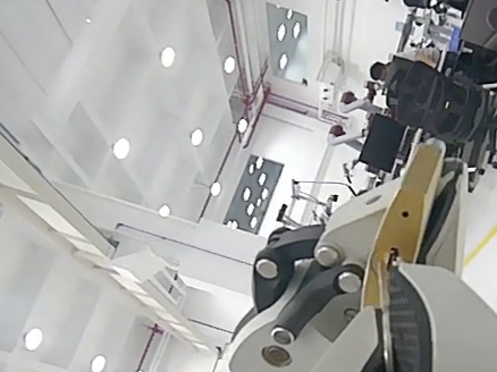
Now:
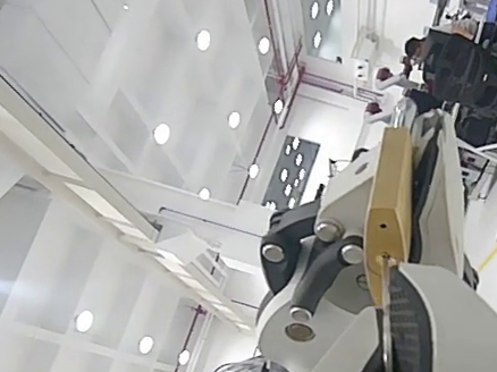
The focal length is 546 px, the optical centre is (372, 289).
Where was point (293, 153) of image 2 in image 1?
[256, 172]
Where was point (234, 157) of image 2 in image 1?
[196, 174]
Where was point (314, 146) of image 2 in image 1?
[278, 166]
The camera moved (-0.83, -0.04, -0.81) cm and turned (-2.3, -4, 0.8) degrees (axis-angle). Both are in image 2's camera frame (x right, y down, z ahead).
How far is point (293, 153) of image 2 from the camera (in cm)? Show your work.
In image 1: (256, 172)
Lens distortion: small
Without the rotation = (256, 172) rotated by (2.3, 4, -0.8) degrees = (293, 152)
Parallax in y = 152 - 153 = -1 px, too small to triangulate
Depth by eye: about 695.8 cm
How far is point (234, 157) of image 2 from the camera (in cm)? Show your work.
In image 1: (196, 174)
Lens distortion: small
Without the rotation = (196, 174) rotated by (2.3, 4, -0.8) degrees = (234, 156)
Parallax in y = 156 - 157 = -1 px, too small to triangulate
Depth by eye: about 692.3 cm
